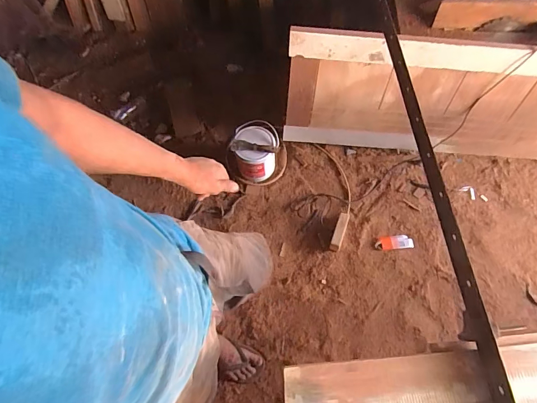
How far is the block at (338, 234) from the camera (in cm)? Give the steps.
Endpoints: (345, 212), (333, 251)
Physical size ≈ 16.8 cm
Apparent size = sqrt((345 - 333)^2 + (251 - 212)^2) = 41 px
Focal length ≈ 360 px
Depth = focal length * physical size / apparent size = 360 * 16.8 / 41 = 147.5 cm
